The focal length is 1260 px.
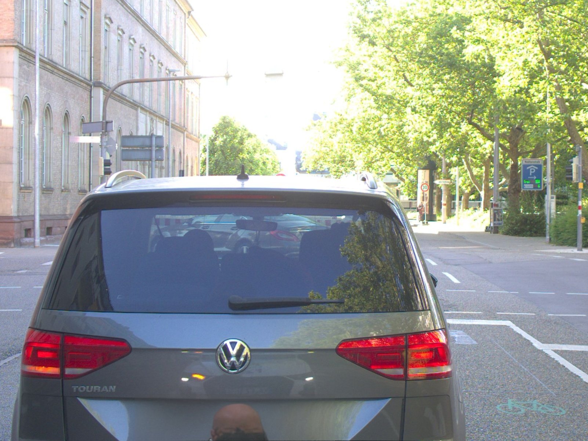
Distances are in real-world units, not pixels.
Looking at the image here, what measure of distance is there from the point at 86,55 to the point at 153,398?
42.8 metres

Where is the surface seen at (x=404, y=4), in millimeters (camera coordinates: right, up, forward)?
(5622, 10974, 64202)

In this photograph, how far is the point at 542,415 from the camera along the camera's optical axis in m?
9.17

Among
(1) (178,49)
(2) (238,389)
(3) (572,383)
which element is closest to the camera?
(2) (238,389)

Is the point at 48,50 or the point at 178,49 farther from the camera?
the point at 178,49

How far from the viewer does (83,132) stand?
150 feet

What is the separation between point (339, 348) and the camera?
4354 millimetres

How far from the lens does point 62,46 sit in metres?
42.5

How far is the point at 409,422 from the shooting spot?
4.49 metres

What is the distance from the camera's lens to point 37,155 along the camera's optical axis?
1558 inches

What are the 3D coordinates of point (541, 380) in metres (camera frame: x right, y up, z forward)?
(2.19, -1.40, 11.11)

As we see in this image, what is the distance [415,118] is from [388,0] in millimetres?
16394

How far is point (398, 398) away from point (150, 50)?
56.7 m

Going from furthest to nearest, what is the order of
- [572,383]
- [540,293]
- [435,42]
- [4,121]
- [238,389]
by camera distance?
[435,42] → [4,121] → [540,293] → [572,383] → [238,389]

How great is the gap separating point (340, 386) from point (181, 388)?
555mm

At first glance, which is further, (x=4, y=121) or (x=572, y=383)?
(x=4, y=121)

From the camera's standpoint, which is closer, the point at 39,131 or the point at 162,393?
the point at 162,393

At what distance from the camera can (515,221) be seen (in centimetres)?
6200

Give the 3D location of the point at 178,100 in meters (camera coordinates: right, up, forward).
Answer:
(-6.56, 6.76, 71.56)

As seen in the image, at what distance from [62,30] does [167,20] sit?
75.6 feet

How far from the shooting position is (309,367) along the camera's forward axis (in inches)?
172

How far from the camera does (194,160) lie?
78.7 metres

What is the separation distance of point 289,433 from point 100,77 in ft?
150
